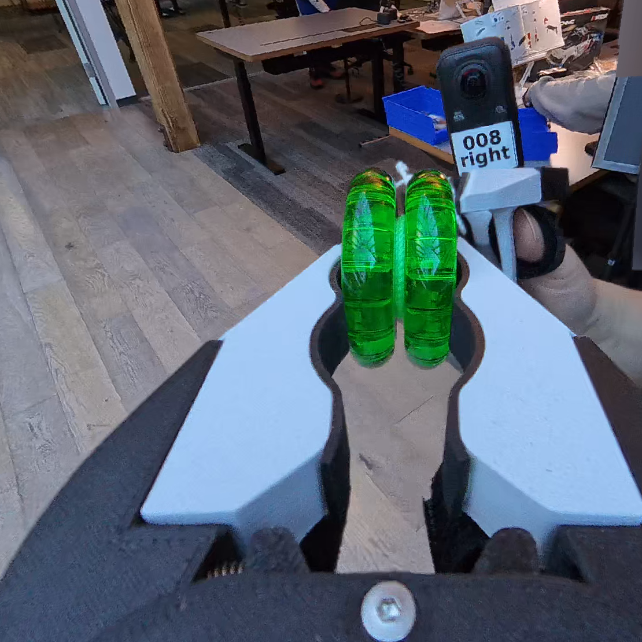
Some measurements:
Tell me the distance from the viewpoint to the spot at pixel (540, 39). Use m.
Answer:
1.69
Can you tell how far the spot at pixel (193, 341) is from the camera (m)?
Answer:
2.01
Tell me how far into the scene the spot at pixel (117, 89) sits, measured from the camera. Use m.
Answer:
4.20
